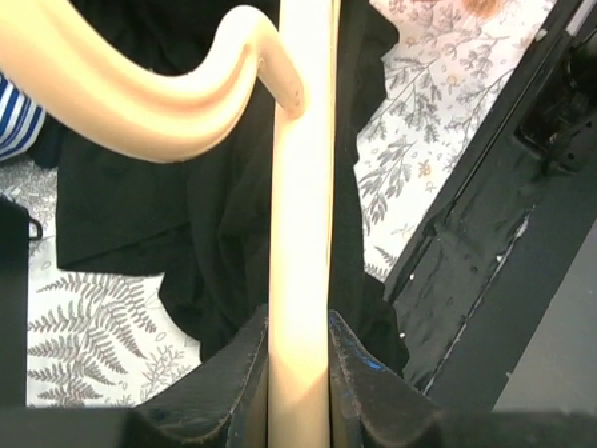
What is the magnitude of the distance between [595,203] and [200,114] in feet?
1.66

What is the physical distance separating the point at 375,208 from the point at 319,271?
356 millimetres

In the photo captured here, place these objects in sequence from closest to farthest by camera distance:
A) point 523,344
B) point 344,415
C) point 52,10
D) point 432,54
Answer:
point 52,10
point 344,415
point 523,344
point 432,54

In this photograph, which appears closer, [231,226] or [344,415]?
[344,415]

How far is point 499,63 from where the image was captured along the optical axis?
1.676 feet

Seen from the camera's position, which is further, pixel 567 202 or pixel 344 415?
pixel 567 202

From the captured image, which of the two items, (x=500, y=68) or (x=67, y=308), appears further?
(x=500, y=68)

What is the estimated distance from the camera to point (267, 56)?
0.09 m

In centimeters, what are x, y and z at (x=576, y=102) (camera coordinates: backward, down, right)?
(-49.7, -11.5, 26.4)

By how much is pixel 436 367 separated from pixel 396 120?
0.22m

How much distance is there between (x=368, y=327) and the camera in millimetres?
399

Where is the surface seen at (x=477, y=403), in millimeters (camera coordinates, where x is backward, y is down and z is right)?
(-425, 150, 150)

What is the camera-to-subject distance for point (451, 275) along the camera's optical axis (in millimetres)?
453

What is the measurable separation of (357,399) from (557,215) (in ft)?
1.50

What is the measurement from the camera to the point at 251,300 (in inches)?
15.25

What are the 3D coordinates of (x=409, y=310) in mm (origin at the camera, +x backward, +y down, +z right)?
(-442, 74, 95)

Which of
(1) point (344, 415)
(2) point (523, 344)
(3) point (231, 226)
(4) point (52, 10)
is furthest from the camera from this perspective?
(2) point (523, 344)

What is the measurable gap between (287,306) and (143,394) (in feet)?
1.11

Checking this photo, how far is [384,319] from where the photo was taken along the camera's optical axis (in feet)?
1.36

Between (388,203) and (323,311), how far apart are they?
0.36 metres

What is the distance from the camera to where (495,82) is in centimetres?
50.5

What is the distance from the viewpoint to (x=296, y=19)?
0.401 feet

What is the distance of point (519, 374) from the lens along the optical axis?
435 millimetres
